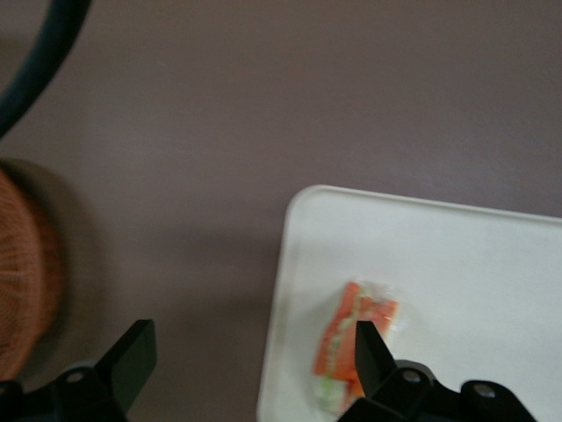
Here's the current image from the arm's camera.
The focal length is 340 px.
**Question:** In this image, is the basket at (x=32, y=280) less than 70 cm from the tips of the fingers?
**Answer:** Yes.

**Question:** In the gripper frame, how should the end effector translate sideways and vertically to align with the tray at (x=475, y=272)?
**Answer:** Right 18.9 cm, down 2.4 cm.

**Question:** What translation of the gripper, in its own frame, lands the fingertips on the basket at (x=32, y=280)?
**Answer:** Left 24.0 cm, down 4.2 cm, forward 17.4 cm.

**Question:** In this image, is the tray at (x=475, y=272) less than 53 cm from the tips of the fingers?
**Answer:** Yes.

